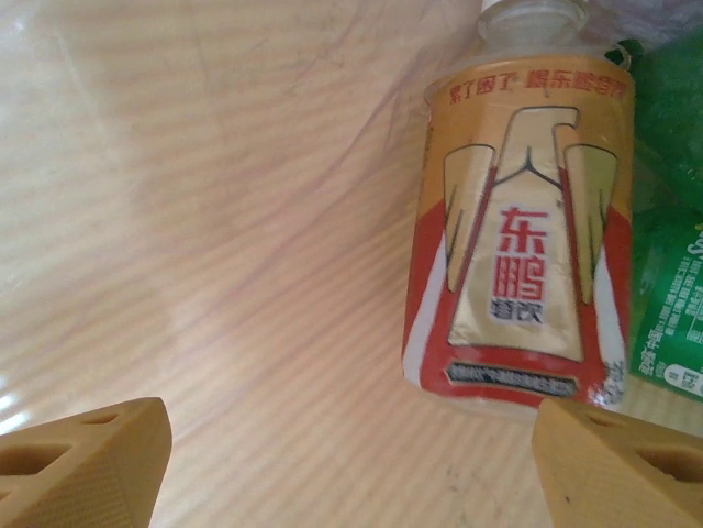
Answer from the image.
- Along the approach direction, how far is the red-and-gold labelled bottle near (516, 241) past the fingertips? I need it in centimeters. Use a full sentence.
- The red-and-gold labelled bottle near (516, 241) lies ahead of the gripper tips, along the gripper axis, by 3.1 cm.
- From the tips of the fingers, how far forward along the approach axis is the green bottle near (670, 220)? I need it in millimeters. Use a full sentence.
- Looking down the gripper's axis, the fingertips are behind the green bottle near (670, 220) by 56 mm.
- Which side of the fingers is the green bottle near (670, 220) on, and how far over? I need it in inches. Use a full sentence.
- The sideways correction needed to align the end effector with the green bottle near (670, 220) is 3.9 in right.
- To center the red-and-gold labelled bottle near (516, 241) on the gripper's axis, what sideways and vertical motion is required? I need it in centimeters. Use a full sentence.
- The sideways and vertical offset from the gripper's axis to the red-and-gold labelled bottle near (516, 241) is 4.1 cm right and 2.8 cm up.
